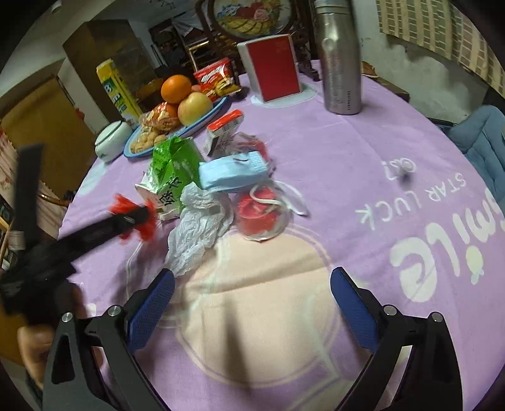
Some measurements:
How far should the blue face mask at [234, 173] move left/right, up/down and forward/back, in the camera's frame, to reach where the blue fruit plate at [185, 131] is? 11.7 cm left, 12.6 cm up, 16.9 cm forward
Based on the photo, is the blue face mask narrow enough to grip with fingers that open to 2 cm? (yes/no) No
